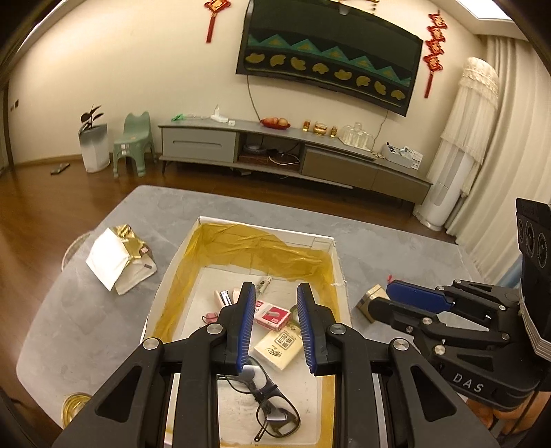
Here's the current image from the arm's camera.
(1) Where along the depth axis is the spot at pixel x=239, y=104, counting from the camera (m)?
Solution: 1.486 metres
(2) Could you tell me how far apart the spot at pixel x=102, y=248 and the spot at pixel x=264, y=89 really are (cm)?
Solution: 162.7 centimetres
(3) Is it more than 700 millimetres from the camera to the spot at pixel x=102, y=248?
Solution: No
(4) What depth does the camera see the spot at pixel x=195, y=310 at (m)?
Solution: 0.318 metres
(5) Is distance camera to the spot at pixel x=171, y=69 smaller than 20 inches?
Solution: No
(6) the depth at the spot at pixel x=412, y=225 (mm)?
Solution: 1615 millimetres
